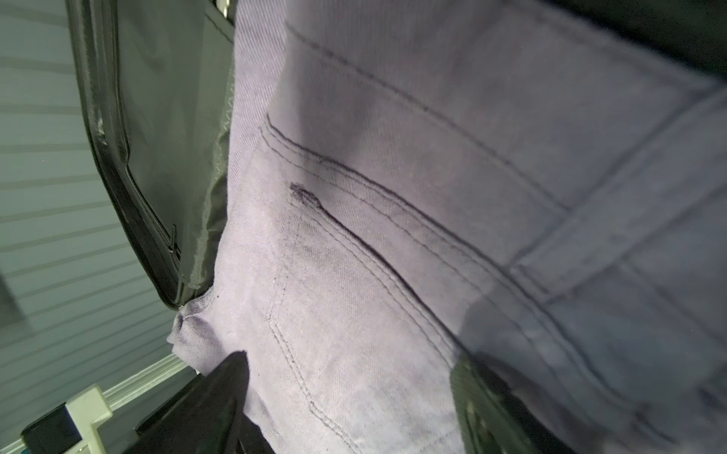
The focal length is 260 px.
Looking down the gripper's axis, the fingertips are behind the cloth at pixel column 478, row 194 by 0.5 in.
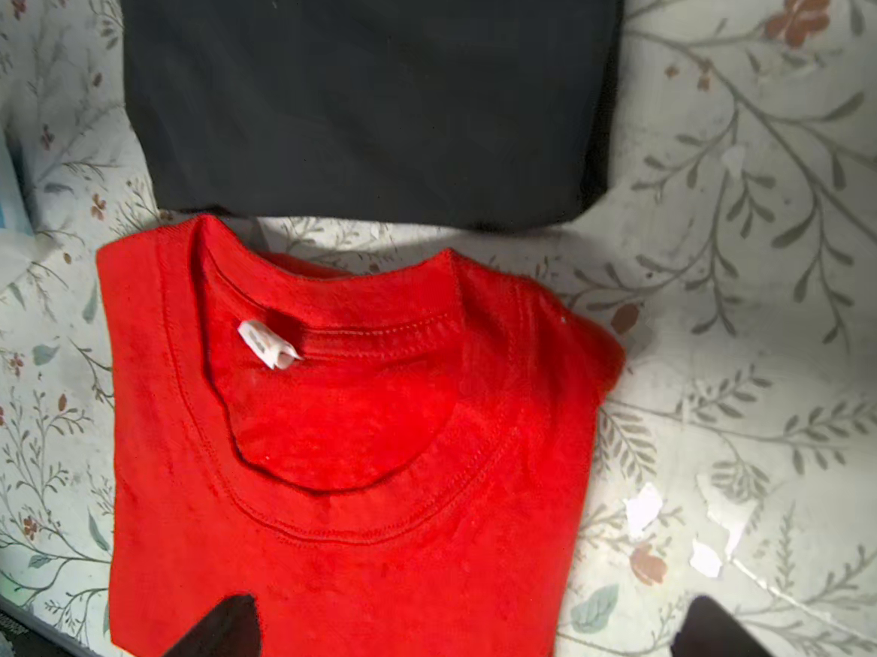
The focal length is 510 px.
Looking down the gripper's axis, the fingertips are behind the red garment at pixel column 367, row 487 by 3.9 in.
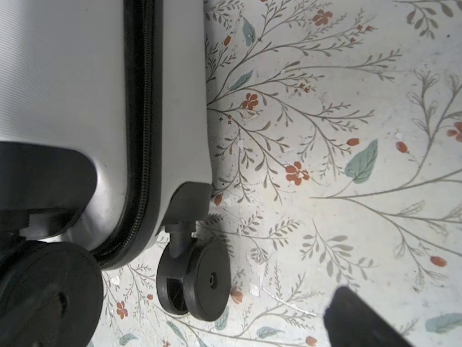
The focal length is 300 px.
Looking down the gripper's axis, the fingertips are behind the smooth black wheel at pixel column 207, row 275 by 4.2 in.
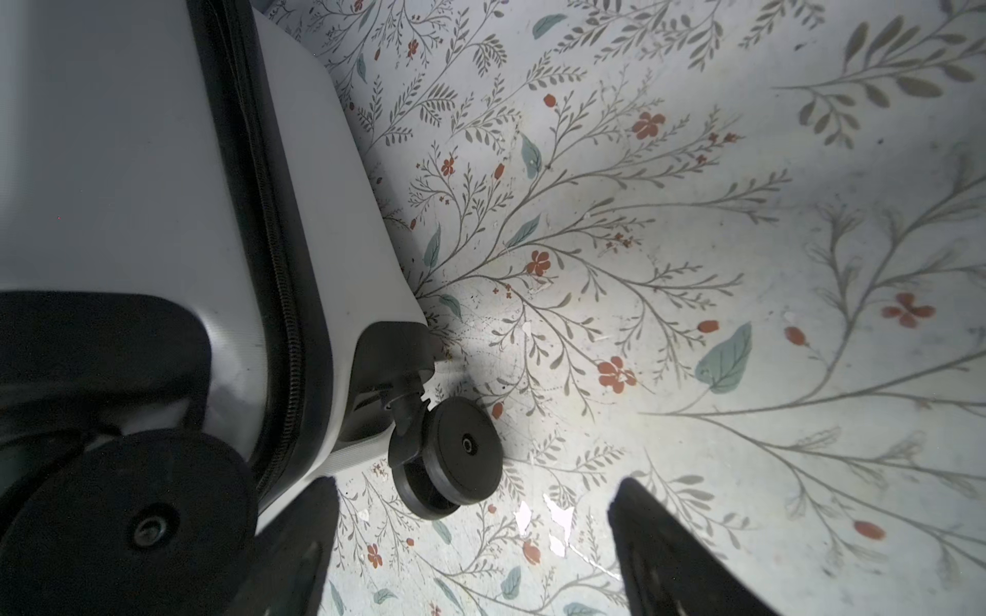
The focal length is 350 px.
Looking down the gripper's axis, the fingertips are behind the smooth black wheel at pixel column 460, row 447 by 3.1 in.
